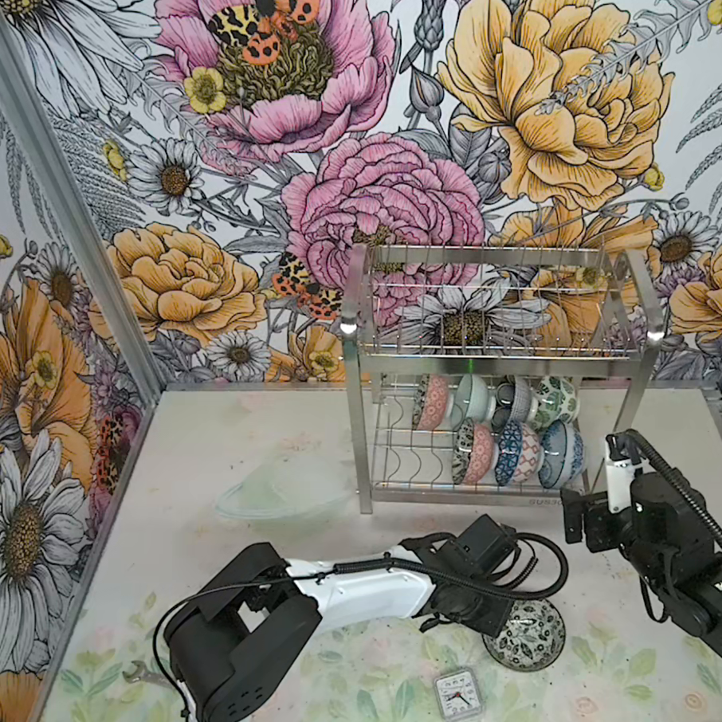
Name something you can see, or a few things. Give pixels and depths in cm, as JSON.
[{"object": "blue floral bowl", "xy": [563, 453], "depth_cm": 97.3}, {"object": "green leaf pattern bowl", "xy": [552, 399], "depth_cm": 113.7}, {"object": "dark navy fan pattern bowl", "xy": [513, 398], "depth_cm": 104.8}, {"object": "mint green bowl", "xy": [472, 399], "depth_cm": 104.7}, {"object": "small white square clock", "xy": [460, 696], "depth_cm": 82.7}]
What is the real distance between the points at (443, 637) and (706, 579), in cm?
43.6
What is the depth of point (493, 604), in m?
0.804
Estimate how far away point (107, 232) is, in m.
0.996
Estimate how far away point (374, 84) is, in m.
0.840
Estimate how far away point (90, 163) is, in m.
0.912
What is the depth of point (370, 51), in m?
0.812
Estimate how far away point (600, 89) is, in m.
0.854
